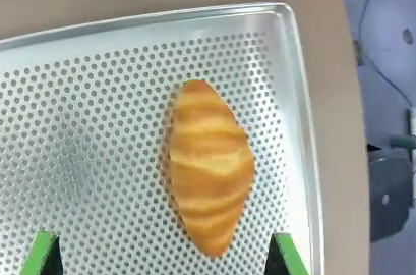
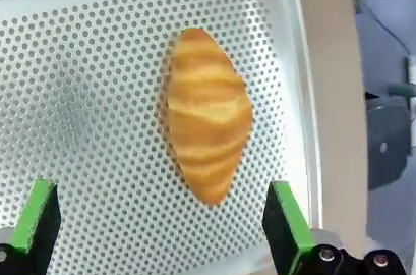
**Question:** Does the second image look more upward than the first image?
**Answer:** No.

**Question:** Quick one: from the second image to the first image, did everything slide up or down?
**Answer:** Down.

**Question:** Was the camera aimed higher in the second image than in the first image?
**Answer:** No.

